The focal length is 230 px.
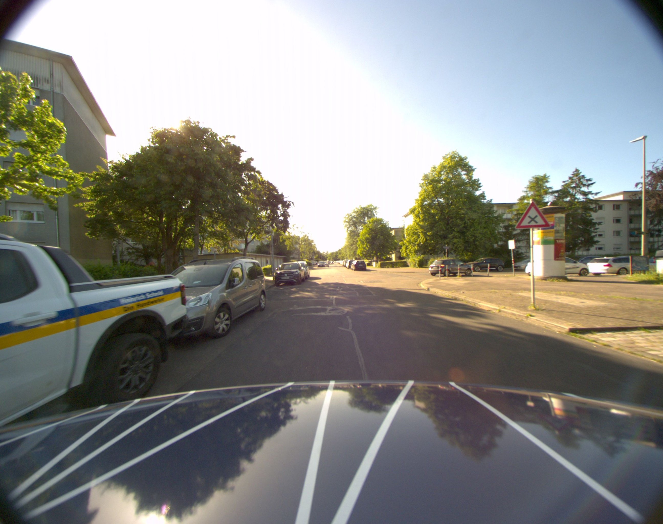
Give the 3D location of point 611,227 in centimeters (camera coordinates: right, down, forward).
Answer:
(5592, -747, 4678)

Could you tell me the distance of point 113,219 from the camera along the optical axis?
1556 centimetres

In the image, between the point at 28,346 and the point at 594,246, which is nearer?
the point at 28,346

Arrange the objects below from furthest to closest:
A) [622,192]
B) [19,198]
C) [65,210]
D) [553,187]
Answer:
[622,192] → [553,187] → [65,210] → [19,198]

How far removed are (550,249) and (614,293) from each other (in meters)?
4.94

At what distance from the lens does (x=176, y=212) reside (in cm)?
1466

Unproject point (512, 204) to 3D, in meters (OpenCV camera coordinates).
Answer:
(36.53, -12.18, 47.21)

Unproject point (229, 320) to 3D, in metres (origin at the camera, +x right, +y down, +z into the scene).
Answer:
(-2.36, 1.27, 5.31)

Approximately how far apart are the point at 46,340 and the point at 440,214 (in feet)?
121

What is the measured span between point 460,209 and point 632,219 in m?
43.7

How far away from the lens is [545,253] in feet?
43.1

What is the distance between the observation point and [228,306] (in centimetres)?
526

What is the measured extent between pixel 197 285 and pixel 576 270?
23.8m

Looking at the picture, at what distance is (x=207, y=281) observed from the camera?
6978mm

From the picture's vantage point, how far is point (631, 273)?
14.2 metres

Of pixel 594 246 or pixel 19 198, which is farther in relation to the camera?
pixel 594 246

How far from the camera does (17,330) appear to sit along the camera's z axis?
1746 millimetres

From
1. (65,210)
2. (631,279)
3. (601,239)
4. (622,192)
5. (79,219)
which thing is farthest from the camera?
(622,192)

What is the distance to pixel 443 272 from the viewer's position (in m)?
19.4

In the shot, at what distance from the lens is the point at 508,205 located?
47975 millimetres

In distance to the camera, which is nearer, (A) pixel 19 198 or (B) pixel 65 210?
(A) pixel 19 198

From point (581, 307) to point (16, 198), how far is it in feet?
56.2

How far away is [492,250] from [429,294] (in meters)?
35.8
